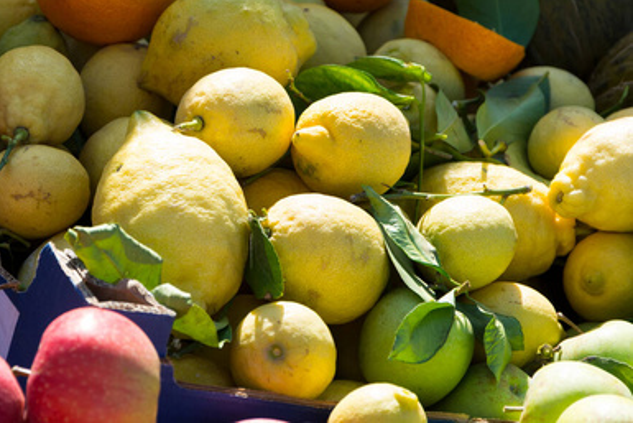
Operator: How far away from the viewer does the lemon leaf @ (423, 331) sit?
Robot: 62.6 centimeters.
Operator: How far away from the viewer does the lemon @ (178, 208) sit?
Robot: 62.5 centimeters.
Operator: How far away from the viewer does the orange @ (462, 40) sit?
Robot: 86.1 centimeters.
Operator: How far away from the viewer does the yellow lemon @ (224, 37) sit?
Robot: 74.4 centimeters.
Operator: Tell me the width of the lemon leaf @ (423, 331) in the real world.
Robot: 2.4 centimeters.
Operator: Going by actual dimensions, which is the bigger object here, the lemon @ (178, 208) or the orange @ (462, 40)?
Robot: The lemon.
